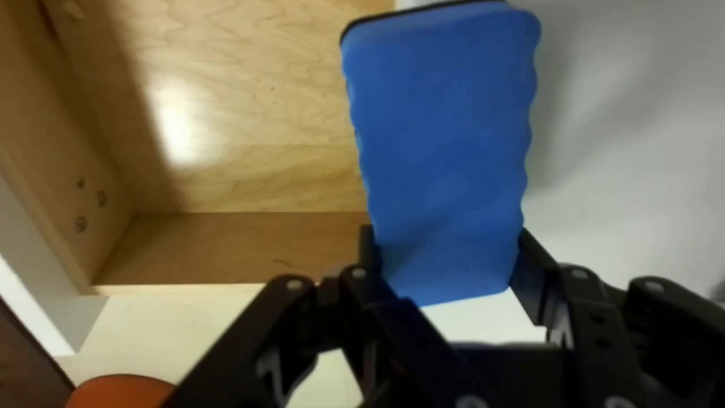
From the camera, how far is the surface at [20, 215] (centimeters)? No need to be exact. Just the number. 26
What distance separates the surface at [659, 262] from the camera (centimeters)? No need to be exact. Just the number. 22
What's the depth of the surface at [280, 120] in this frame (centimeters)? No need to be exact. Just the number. 34
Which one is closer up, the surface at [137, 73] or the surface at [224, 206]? surface at [137, 73]
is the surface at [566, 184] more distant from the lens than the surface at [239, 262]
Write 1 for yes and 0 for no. 0
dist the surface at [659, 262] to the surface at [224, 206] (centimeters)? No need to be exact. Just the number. 34
